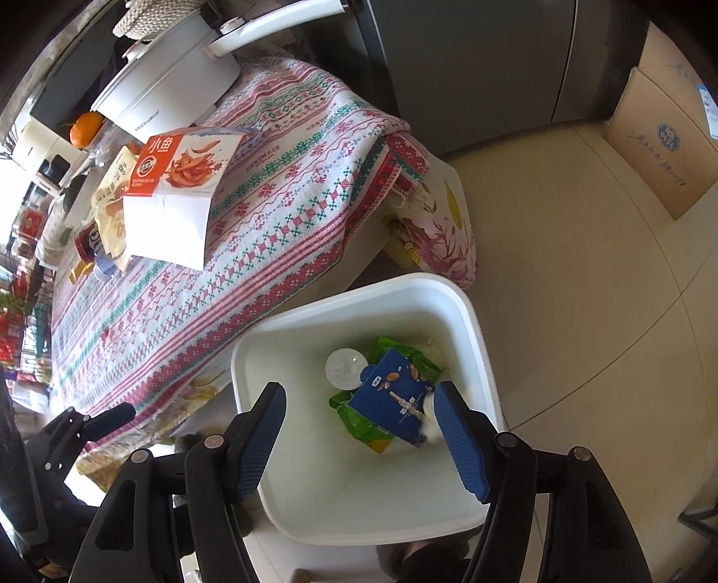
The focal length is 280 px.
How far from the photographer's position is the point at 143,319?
236 mm

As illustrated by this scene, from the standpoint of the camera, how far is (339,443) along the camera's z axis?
1.287ft

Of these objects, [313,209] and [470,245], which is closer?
[313,209]

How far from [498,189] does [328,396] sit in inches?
19.99

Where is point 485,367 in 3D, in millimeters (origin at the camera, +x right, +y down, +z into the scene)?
(94, 39, 192)

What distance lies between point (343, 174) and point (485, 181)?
17.27 inches

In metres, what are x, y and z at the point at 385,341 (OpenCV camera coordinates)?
(0.032, 0.033, 0.352)

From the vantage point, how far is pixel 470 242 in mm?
341

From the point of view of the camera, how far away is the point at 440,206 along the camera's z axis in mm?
268

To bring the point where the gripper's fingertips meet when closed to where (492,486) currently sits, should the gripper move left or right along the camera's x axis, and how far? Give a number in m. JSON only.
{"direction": "right", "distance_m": 0.035}

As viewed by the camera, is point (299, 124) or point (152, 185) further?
point (299, 124)

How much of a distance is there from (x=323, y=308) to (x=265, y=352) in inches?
3.53

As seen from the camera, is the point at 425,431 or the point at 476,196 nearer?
the point at 425,431

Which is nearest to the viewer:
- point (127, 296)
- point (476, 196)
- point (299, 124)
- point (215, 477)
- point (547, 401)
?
point (215, 477)

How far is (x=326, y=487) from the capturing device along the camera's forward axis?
0.287 metres

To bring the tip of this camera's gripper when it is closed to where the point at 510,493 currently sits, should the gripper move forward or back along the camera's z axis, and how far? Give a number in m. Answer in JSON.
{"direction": "back", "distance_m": 0.077}

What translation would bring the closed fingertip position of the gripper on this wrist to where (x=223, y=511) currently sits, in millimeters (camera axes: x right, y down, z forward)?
(-34, 10, -82)

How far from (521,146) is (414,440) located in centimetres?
66.7

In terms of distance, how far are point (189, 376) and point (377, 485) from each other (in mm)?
262

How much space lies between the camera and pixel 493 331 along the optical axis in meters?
0.427

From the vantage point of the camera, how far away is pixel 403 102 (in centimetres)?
33.0

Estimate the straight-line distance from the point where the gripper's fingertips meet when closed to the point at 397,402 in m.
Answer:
0.243

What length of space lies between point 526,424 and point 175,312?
1.725ft

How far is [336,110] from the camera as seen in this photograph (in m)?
0.199

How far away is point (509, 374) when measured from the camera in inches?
16.11

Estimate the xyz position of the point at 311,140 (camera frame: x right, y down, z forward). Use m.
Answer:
(-0.045, -0.160, 0.214)

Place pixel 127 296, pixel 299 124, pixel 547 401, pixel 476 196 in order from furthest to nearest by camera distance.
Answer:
pixel 476 196, pixel 547 401, pixel 127 296, pixel 299 124
